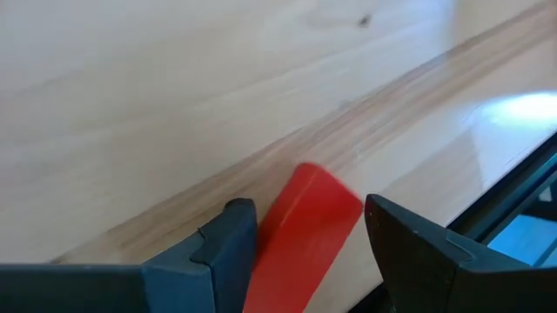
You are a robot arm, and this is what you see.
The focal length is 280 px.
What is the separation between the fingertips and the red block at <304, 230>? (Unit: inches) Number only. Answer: 0.4
